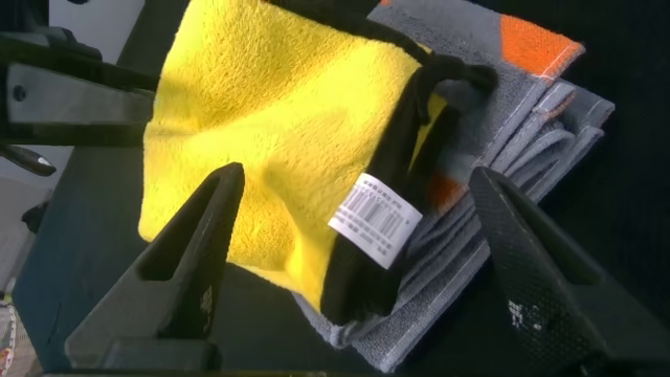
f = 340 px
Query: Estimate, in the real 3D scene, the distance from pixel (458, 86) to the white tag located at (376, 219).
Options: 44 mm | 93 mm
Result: 93 mm
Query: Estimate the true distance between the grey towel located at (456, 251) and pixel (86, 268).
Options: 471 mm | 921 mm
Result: 471 mm
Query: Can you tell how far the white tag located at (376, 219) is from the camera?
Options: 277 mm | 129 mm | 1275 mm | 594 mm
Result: 129 mm
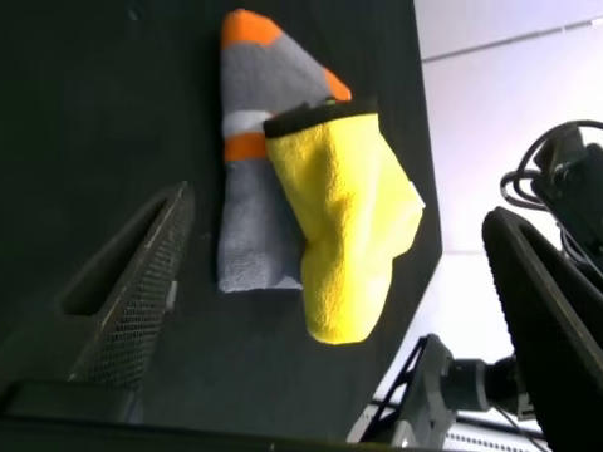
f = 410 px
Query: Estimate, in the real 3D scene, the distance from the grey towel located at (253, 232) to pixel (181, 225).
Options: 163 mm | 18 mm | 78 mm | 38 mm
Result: 163 mm
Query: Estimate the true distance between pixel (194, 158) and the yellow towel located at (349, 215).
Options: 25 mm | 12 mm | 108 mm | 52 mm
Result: 108 mm
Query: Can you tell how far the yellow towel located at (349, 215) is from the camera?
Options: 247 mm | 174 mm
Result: 247 mm
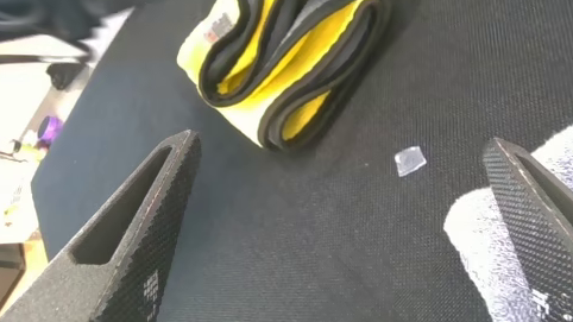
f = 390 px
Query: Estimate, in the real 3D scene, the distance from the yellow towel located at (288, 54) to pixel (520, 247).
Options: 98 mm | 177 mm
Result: 177 mm
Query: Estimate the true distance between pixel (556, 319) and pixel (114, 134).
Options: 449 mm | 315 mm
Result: 449 mm
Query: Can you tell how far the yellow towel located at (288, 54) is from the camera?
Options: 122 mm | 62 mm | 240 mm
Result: 240 mm
